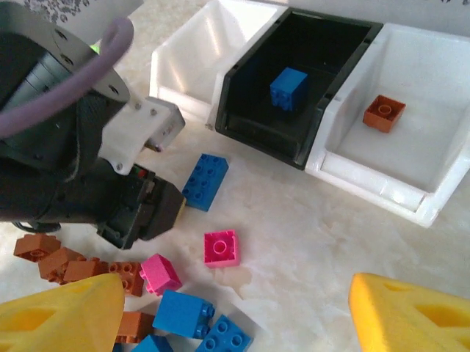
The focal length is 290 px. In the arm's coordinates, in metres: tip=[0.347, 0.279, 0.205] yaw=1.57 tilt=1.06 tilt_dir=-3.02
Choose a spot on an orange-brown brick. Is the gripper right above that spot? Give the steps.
Orange-brown brick: pixel (383, 114)
Spot straight below the gripper: (283, 340)
Error right in the picture ≈ 0.133 m
Error up in the picture ≈ 0.212 m
Picture right, in the arm's axes = (cos(yaw), sin(yaw)) = (cos(1.57), sin(1.57)) = (0.001, 1.000)
Picture up, in the arm's axes = (-sin(yaw), cos(yaw)) = (-1.000, 0.001)
Move = error right × picture right + error up × picture up = 0.133 × (0.001, 1.000) + 0.212 × (-1.000, 0.001) = (-0.212, 0.133) m
Goal = tip + move = (0.347, 0.279) + (-0.212, 0.133) = (0.135, 0.412) m
Length of the move = √((-0.212)² + 0.133²) = 0.250 m
Lined up (within 0.02 m)? 0.250 ≥ 0.02, so no
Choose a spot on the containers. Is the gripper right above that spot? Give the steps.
Containers: pixel (183, 66)
Spot straight below the gripper: (283, 340)
Error right in the picture ≈ -0.106 m
Error up in the picture ≈ 0.347 m
Picture right, in the arm's axes = (cos(yaw), sin(yaw)) = (cos(1.57), sin(1.57)) = (0.001, 1.000)
Picture up, in the arm's axes = (-sin(yaw), cos(yaw)) = (-1.000, 0.001)
Move = error right × picture right + error up × picture up = -0.106 × (0.001, 1.000) + 0.347 × (-1.000, 0.001) = (-0.347, -0.106) m
Goal = tip + move = (0.347, 0.279) + (-0.347, -0.106) = (0.000, 0.173) m
Length of the move = √((-0.347)² + (-0.106)²) = 0.363 m
Lined up (within 0.02 m)? 0.363 ≥ 0.02, so no
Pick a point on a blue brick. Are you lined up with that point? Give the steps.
Blue brick: pixel (288, 88)
Spot straight below the gripper: (283, 340)
Error right in the picture ≈ 0.036 m
Error up in the picture ≈ 0.266 m
Picture right, in the arm's axes = (cos(yaw), sin(yaw)) = (cos(1.57), sin(1.57)) = (0.001, 1.000)
Picture up, in the arm's axes = (-sin(yaw), cos(yaw)) = (-1.000, 0.001)
Move = error right × picture right + error up × picture up = 0.036 × (0.001, 1.000) + 0.266 × (-1.000, 0.001) = (-0.266, 0.036) m
Goal = tip + move = (0.347, 0.279) + (-0.266, 0.036) = (0.081, 0.315) m
Length of the move = √((-0.266)² + 0.036²) = 0.268 m
Lined up (within 0.02 m)? 0.268 ≥ 0.02, so no
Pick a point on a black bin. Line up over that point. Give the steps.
Black bin: pixel (345, 44)
Spot straight below the gripper: (283, 340)
Error right in the picture ≈ 0.110 m
Error up in the picture ≈ 0.306 m
Picture right, in the arm's axes = (cos(yaw), sin(yaw)) = (cos(1.57), sin(1.57)) = (0.001, 1.000)
Picture up, in the arm's axes = (-sin(yaw), cos(yaw)) = (-1.000, 0.001)
Move = error right × picture right + error up × picture up = 0.110 × (0.001, 1.000) + 0.306 × (-1.000, 0.001) = (-0.306, 0.110) m
Goal = tip + move = (0.347, 0.279) + (-0.306, 0.110) = (0.041, 0.389) m
Length of the move = √((-0.306)² + 0.110²) = 0.325 m
Already lined up (within 0.02 m)? 0.325 ≥ 0.02, so no
